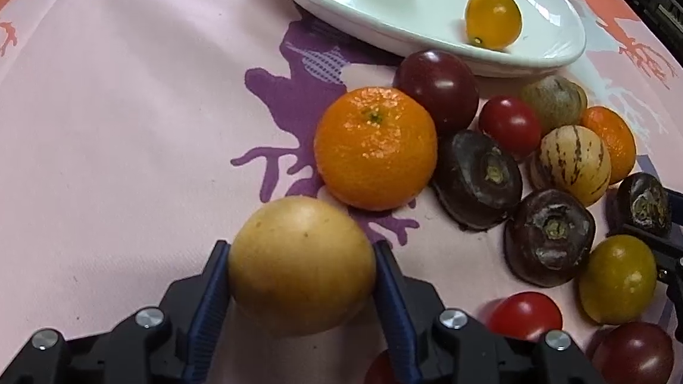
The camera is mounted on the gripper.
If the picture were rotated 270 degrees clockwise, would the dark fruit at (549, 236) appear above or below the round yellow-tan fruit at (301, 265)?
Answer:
above
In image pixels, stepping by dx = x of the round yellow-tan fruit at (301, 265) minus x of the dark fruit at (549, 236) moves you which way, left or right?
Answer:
left
